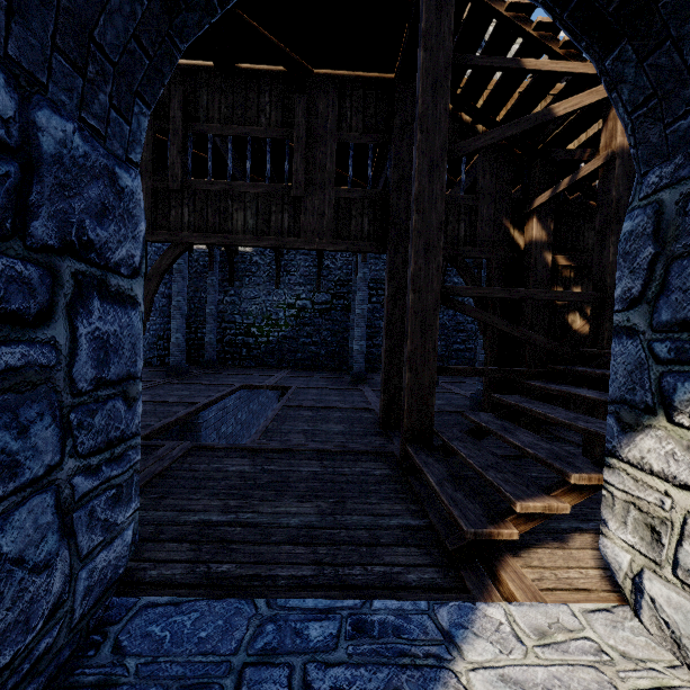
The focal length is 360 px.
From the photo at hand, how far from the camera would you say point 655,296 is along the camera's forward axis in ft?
6.25

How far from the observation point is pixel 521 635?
5.95ft

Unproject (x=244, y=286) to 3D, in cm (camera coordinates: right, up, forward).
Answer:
(-496, 289, 1783)

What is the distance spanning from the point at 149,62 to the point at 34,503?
2.07 meters

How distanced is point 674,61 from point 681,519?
2180 mm

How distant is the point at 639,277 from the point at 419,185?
2642mm

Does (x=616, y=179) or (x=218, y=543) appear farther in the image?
(x=616, y=179)

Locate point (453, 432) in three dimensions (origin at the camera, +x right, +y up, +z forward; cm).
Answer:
(120, -98, 401)

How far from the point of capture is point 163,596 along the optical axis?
1.99 m

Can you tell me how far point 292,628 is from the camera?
180cm

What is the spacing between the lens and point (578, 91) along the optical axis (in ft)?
15.5

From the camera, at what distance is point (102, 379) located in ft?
5.62

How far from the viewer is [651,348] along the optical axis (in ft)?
6.29

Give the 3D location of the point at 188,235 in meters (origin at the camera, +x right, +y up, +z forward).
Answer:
(-2.61, 1.82, 6.04)

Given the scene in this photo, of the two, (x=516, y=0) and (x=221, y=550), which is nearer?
(x=221, y=550)

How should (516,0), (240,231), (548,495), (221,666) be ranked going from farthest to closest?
(240,231), (516,0), (548,495), (221,666)

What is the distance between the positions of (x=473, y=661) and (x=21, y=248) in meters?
2.52

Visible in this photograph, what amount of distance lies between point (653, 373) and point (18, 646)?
119 inches

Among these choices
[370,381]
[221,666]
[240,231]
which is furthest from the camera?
[370,381]

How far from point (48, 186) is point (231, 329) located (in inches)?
673

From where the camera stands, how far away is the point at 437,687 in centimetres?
152

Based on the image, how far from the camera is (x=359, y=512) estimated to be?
3.13 m

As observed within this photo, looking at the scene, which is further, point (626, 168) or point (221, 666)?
point (626, 168)
